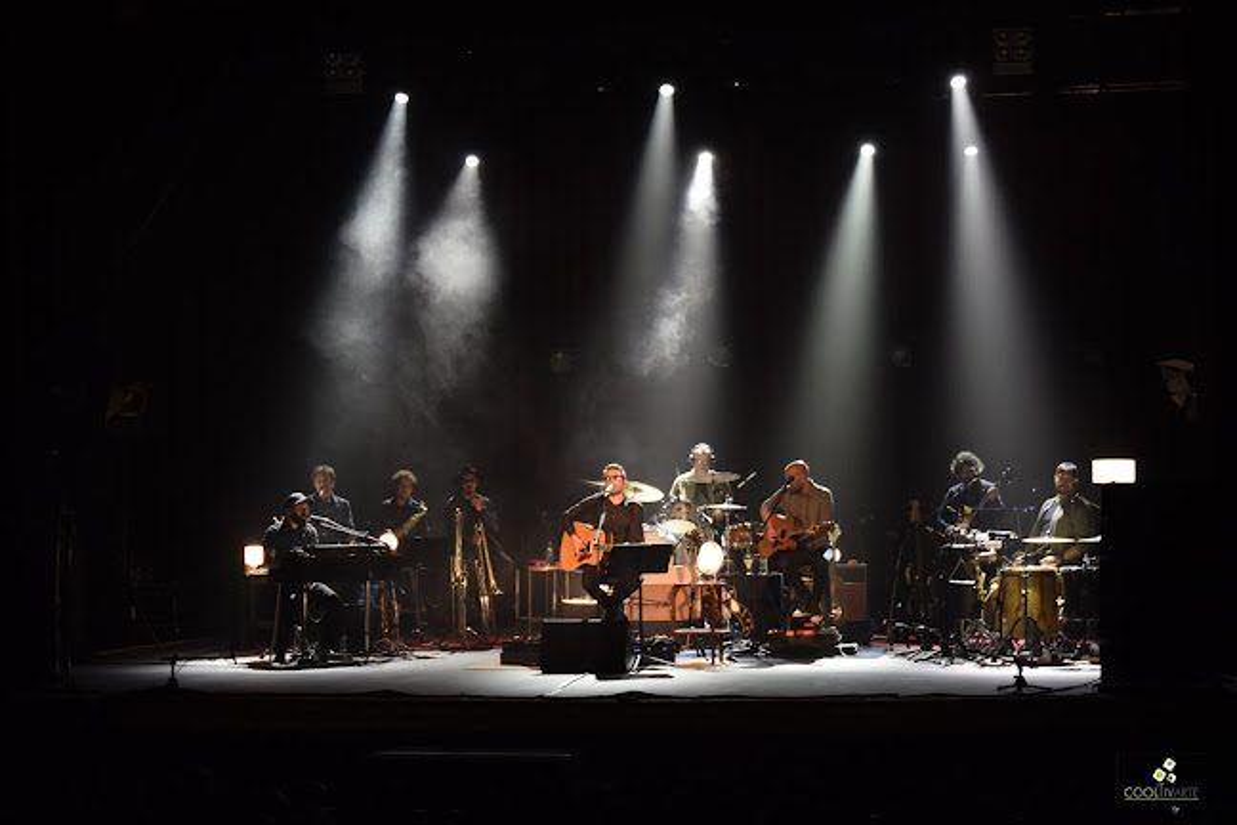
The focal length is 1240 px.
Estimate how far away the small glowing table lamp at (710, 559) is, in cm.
1103.9
